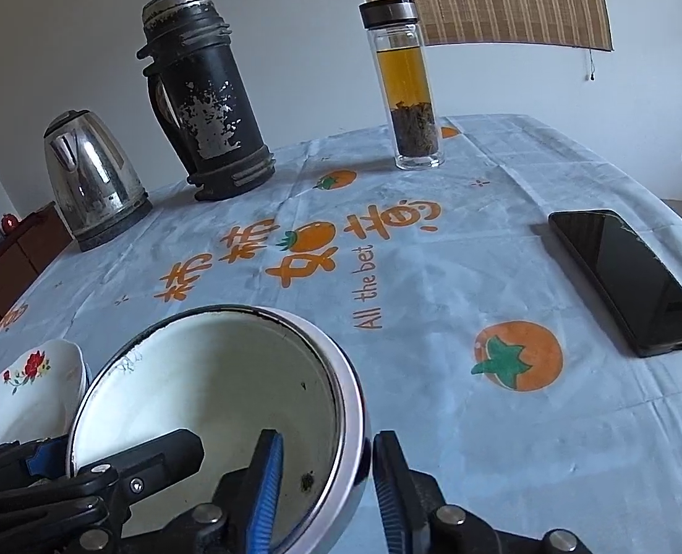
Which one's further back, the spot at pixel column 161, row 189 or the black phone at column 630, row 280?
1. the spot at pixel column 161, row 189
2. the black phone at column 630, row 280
1
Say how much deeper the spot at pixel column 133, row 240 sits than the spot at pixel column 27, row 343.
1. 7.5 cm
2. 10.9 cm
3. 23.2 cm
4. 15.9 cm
4
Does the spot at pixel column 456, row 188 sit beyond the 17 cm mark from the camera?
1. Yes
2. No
1
